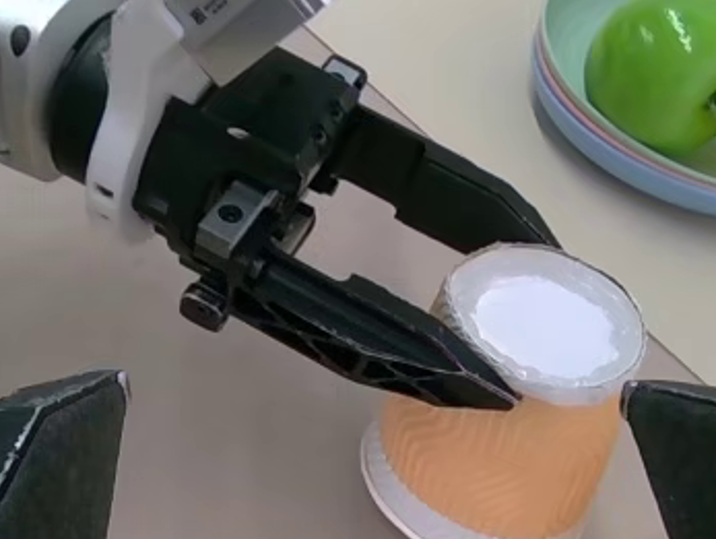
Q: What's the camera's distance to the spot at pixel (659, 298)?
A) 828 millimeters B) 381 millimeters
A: B
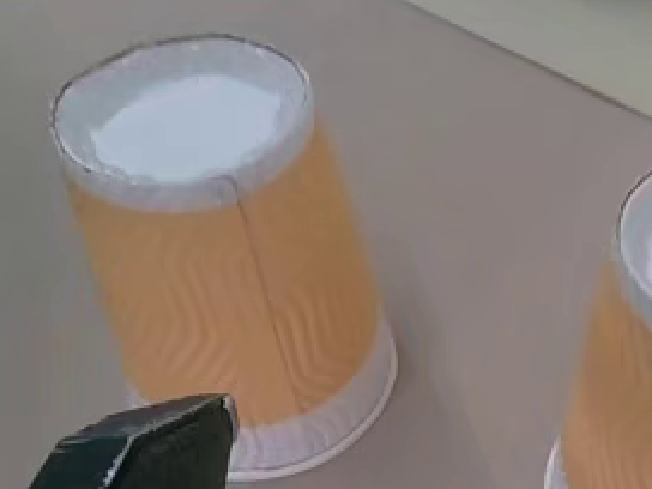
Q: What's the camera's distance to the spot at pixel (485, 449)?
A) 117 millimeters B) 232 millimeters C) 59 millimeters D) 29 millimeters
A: B
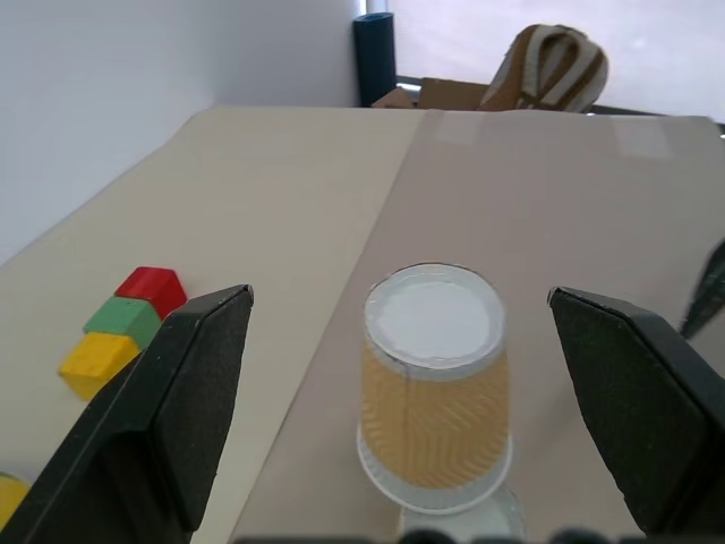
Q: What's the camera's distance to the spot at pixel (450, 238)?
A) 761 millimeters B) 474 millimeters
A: B
